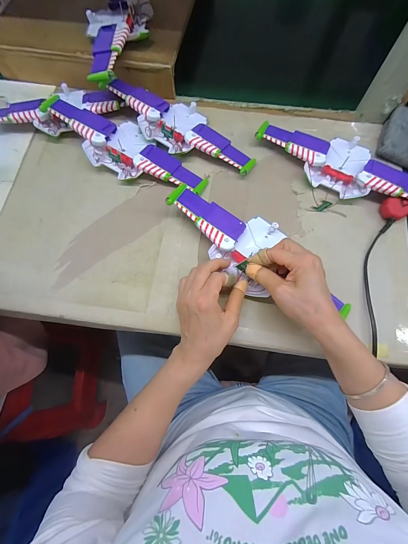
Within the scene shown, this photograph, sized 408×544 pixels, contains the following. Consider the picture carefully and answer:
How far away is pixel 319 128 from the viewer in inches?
17.70

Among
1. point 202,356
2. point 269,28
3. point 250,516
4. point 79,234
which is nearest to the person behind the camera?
point 250,516

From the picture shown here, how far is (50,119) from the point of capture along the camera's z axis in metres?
0.45

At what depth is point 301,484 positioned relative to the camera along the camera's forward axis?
0.615ft

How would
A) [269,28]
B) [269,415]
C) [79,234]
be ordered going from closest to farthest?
[269,415] → [79,234] → [269,28]

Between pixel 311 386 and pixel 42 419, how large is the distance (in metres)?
0.72

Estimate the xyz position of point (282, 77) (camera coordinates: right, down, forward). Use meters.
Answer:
(0.247, -0.611, 0.794)

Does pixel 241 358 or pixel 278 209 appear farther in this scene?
pixel 241 358

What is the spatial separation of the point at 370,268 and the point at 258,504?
33.4cm

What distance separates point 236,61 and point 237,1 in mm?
126

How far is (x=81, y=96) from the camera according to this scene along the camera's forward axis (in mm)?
464

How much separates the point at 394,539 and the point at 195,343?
0.21 metres

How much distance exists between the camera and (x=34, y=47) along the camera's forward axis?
0.46 metres

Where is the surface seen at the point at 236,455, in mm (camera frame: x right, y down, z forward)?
(27, 152, 209)

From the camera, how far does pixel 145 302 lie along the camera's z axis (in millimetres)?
364

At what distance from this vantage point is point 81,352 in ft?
2.67

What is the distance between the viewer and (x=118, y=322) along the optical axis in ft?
1.16

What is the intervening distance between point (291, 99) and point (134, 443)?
1003mm

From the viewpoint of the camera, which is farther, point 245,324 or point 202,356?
point 245,324

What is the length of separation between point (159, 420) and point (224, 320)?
0.478 feet

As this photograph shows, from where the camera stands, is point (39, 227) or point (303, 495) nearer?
point (303, 495)

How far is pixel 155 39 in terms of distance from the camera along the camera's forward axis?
45.0 centimetres

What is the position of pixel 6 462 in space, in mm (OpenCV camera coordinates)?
(-482, 465, 618)
